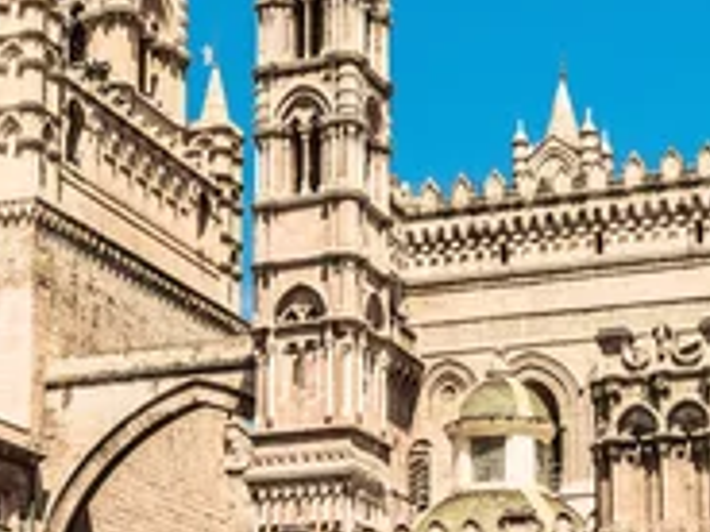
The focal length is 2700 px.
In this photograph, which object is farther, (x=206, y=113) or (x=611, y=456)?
(x=206, y=113)

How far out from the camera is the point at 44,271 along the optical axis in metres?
61.0

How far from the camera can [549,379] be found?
57049mm

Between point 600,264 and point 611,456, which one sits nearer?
point 611,456

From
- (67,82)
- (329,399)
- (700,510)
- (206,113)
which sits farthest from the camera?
(206,113)

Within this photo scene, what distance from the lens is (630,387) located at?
139 feet

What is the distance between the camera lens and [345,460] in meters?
52.5

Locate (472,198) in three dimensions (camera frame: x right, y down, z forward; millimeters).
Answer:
(2550, -1475, 59107)

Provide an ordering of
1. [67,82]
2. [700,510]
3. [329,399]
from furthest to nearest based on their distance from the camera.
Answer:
[67,82] > [329,399] > [700,510]

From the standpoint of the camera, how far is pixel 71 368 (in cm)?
6015

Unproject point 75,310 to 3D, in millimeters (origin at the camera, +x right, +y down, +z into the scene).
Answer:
(-6493, 1039, 62508)

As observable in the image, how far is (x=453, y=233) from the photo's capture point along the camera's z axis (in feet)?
193

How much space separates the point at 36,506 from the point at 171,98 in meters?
18.8

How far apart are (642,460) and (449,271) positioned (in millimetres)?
16994

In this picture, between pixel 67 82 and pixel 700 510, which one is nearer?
pixel 700 510

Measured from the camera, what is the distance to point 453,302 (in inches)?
2305

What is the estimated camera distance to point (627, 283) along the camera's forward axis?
57201 mm

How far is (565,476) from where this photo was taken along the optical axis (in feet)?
184

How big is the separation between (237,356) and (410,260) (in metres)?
4.37

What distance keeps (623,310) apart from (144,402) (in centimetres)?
1058

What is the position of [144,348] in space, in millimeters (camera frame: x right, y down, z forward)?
(-5025, 1990, 64483)

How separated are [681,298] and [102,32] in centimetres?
2072

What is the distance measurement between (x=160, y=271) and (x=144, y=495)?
7184mm
